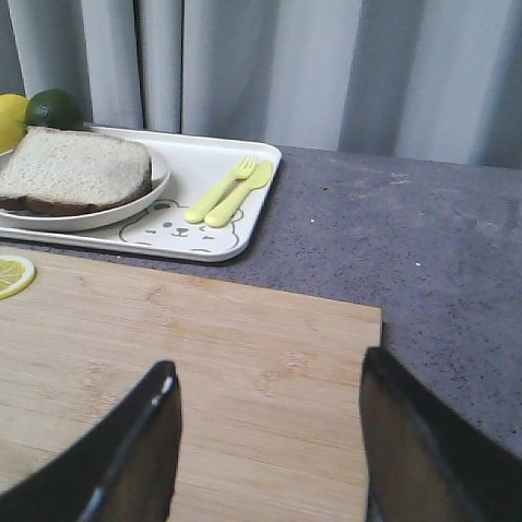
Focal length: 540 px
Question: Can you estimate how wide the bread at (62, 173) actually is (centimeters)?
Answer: approximately 13.9 cm

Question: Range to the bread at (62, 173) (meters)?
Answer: approximately 0.513 m

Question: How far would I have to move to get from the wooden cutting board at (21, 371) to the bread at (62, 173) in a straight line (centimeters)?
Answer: approximately 22.8 cm

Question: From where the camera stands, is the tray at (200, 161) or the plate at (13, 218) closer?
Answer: the plate

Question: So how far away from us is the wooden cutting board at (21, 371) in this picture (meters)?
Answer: approximately 0.346 m

